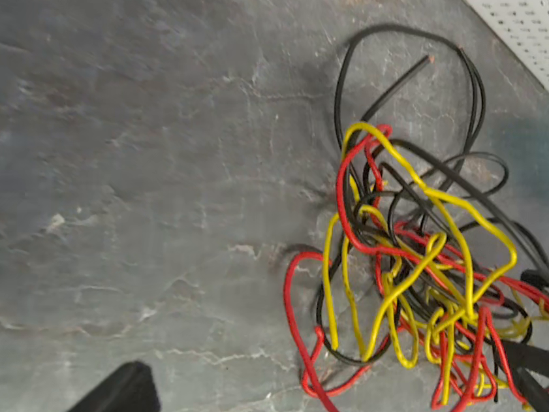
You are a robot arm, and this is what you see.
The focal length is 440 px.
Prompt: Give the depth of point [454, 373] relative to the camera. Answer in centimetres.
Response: 26.9cm

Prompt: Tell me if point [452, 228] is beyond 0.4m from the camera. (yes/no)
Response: no

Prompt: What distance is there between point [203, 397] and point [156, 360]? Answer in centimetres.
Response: 2.6cm

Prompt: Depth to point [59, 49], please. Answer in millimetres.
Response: 158mm

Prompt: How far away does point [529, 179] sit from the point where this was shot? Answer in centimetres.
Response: 35.2cm

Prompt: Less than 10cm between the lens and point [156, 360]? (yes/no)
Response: no

